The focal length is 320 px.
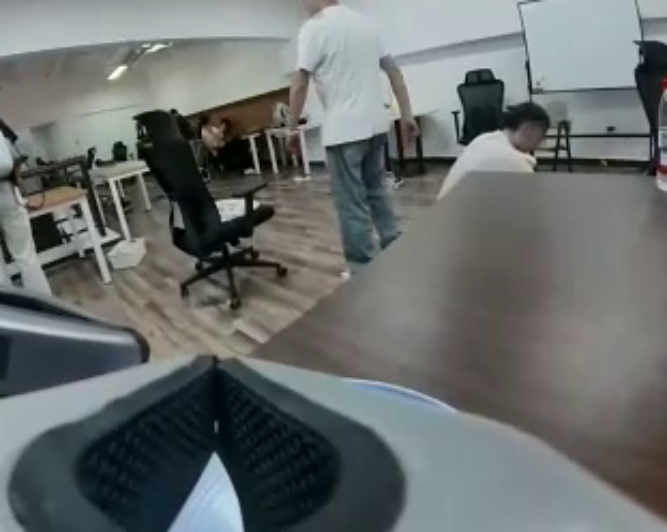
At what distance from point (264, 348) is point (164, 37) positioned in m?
4.029

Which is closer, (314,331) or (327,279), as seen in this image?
(314,331)

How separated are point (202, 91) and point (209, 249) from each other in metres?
5.050

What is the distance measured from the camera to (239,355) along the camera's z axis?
1516 mm

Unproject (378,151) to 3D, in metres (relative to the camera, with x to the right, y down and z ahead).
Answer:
(0.262, -0.597, 1.725)

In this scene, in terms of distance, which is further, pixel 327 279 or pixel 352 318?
pixel 327 279

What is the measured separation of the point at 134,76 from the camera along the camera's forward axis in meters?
4.437

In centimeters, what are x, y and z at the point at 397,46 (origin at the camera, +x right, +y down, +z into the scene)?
(108.5, -292.0, 402.2)

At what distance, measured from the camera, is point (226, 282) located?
215.4 centimetres

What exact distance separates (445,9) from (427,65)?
2.497 feet

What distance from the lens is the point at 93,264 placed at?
2448mm

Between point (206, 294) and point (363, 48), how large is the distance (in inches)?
67.22

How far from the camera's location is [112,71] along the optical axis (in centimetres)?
412.3

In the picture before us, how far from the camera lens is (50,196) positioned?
179.8 cm

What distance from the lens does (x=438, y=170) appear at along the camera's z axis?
4346 mm

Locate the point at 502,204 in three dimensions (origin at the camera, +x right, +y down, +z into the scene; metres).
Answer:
(0.382, -0.120, 0.734)

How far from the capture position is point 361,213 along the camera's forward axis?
1.724 metres

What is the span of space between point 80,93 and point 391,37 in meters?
5.502

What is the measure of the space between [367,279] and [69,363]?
1.442 feet

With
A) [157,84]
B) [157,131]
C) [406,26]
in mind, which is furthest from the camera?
[157,84]

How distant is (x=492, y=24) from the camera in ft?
10.904

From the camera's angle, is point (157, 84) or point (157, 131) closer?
point (157, 131)

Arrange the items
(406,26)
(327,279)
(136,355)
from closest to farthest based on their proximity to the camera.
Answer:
(136,355), (327,279), (406,26)
